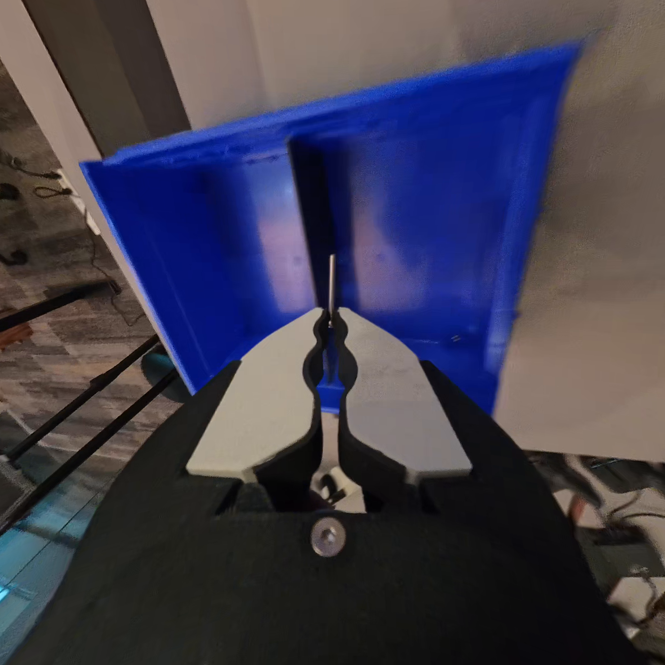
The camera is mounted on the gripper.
I wonder if the spot at 328,187 is further away from the camera than the blue bin at 209,251. Answer: No
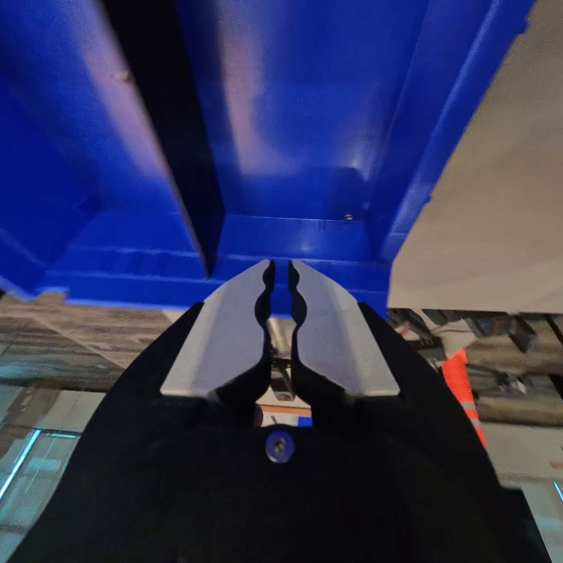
I wonder if the small nut at 348,217 is further away from the camera than the spot at 409,71. Answer: Yes
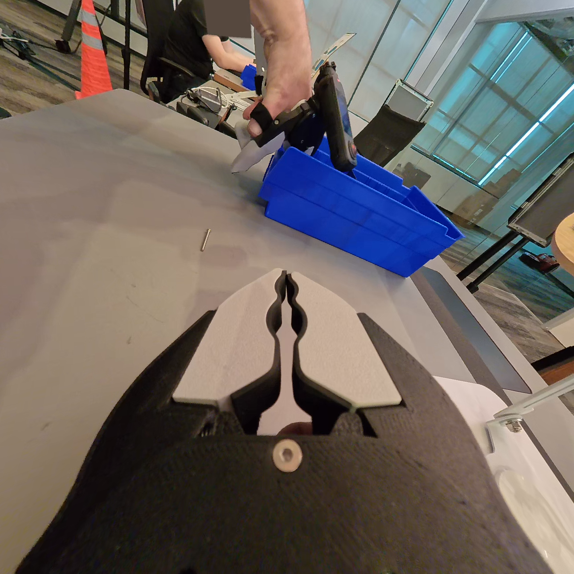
I wonder if the small metal screw at 205,239 is further away from the camera than the blue bin at 357,205. Answer: No
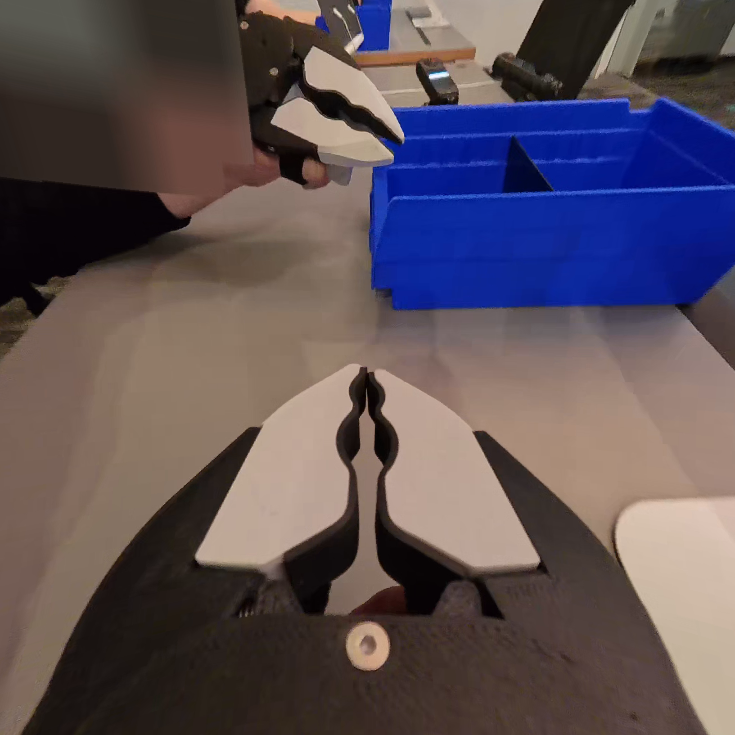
I wonder if the dark divider at 527,170 is further away from the camera than the spot at 212,731. Answer: Yes
